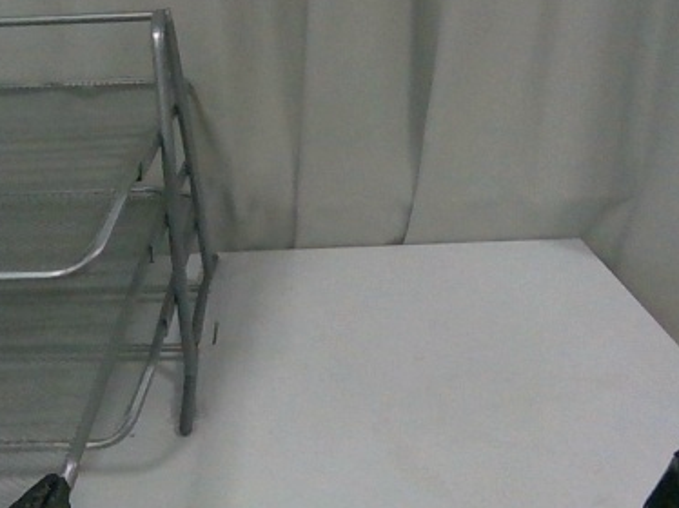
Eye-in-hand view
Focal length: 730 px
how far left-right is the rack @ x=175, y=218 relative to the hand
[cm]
left by 8.4 cm
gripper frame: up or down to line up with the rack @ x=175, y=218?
down
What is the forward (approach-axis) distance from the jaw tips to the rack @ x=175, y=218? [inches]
about 16.1 in
